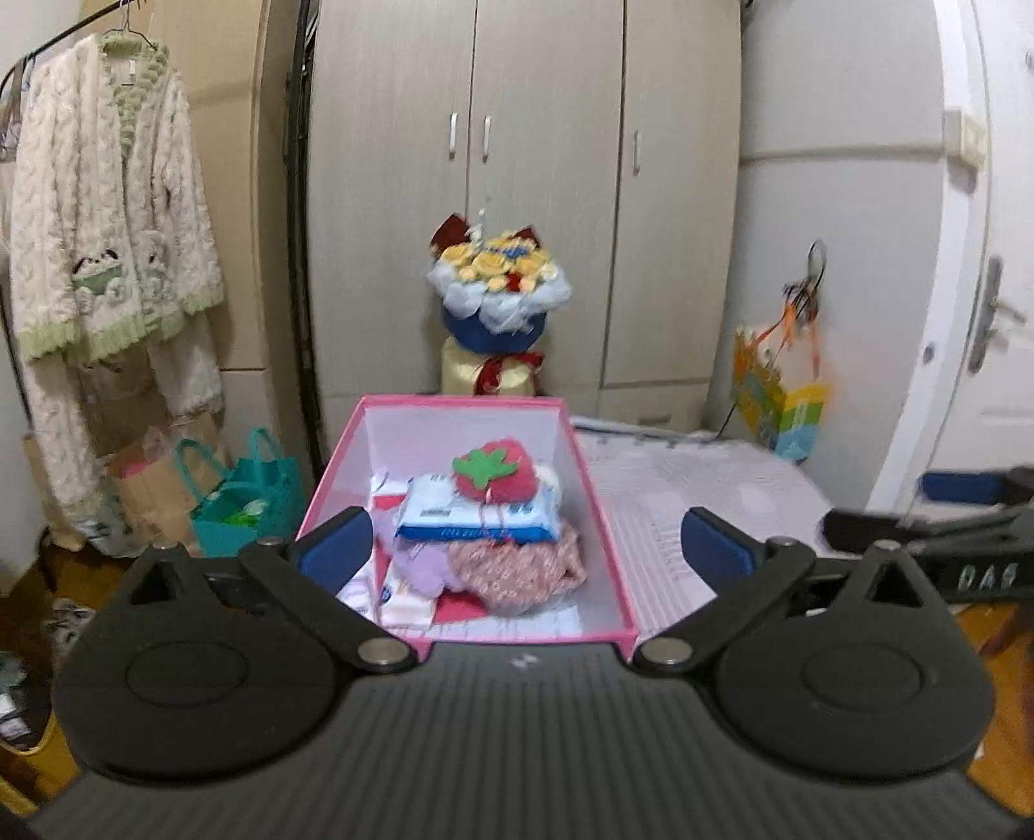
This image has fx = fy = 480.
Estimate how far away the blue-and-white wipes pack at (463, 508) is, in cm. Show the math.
Physical size: about 12.3 cm
Opposite edges: (400, 507), (558, 510)
Size in pixels = sqrt((558 - 400)^2 + (510 - 507)^2) = 158 px
Distance from the camera = focal length * physical size / size in pixels = 480 * 12.3 / 158 = 37.4 cm
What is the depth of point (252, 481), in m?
1.046
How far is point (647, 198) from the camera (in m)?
1.084
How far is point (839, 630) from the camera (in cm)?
5.6
